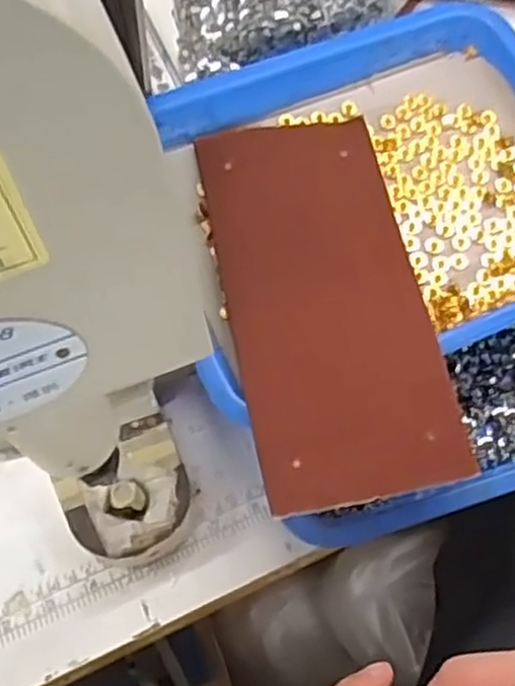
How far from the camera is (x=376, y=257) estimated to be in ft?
1.512

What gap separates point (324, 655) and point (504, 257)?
58.6cm

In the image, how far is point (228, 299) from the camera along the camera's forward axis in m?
0.457

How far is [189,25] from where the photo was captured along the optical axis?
566 mm

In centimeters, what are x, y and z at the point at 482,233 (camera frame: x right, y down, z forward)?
(14.3, -6.7, 48.3)

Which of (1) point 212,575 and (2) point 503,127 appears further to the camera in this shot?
(2) point 503,127

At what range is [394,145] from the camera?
50.9 centimetres

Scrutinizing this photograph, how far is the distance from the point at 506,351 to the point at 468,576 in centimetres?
28.0

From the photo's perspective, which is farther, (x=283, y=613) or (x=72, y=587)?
(x=283, y=613)

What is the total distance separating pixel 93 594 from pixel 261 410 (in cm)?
14.4

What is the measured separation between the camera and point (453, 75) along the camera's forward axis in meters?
0.532

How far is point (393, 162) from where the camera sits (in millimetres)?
505

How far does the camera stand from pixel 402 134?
1.687 feet

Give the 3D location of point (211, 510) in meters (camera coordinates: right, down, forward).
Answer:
(-0.026, 0.102, 0.452)

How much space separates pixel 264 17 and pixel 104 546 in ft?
1.177

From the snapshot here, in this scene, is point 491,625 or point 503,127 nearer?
point 503,127

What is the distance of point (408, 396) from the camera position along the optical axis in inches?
16.29

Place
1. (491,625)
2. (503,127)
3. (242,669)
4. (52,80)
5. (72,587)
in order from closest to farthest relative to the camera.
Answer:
(52,80), (72,587), (503,127), (491,625), (242,669)

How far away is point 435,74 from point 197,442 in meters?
0.294

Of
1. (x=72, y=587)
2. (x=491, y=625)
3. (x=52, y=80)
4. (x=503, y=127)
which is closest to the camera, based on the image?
(x=52, y=80)

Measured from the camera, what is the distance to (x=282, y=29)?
54.2 centimetres

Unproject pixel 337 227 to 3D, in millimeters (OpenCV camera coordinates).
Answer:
(50, -68, 474)

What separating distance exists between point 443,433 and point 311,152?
20.5 cm
